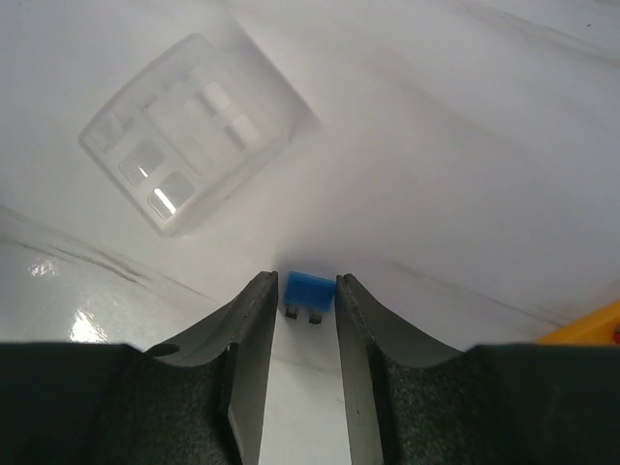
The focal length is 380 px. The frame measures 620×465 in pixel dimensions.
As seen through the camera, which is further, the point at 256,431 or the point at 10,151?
the point at 10,151

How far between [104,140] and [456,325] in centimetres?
15.2

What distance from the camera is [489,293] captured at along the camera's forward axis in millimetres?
152

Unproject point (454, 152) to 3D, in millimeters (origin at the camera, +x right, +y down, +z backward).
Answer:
(56, -33, -150)

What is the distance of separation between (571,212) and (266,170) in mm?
122

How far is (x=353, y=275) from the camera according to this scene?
0.150 m

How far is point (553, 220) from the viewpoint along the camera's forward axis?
150 mm

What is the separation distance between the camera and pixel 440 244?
0.498 ft

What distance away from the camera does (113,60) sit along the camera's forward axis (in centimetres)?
15.0

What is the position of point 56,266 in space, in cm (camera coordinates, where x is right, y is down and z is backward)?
(-10.5, 1.3, -15.4)

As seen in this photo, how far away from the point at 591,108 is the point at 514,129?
0.031 meters

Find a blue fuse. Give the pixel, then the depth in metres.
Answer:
(308, 291), 0.149 metres

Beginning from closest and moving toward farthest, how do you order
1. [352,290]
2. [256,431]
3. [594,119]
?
[256,431] → [352,290] → [594,119]

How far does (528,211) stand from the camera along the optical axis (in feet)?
0.493

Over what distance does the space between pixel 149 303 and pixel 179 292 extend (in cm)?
1.3

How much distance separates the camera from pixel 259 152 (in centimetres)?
14.2

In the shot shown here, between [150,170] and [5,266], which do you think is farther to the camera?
[5,266]

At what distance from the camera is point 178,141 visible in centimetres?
13.2
